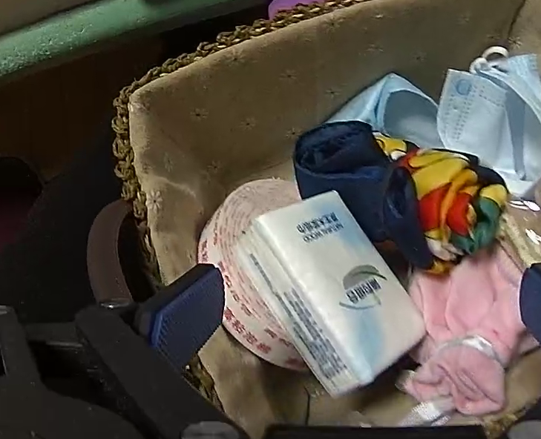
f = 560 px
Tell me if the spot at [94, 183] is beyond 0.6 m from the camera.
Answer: no
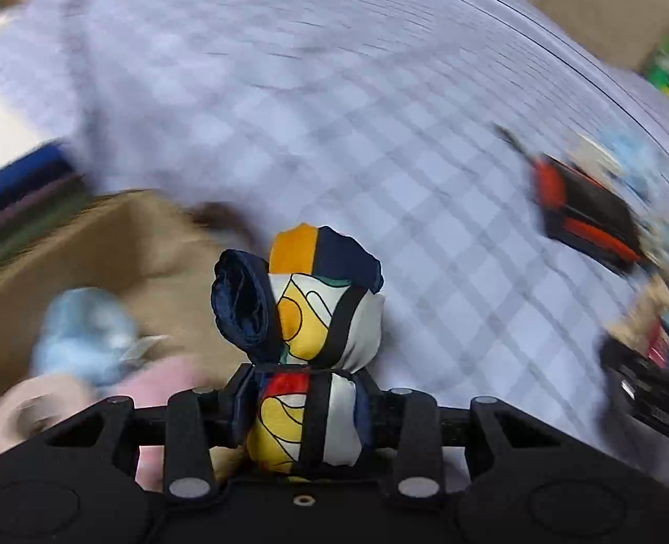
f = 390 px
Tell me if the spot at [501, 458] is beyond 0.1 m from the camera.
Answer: no
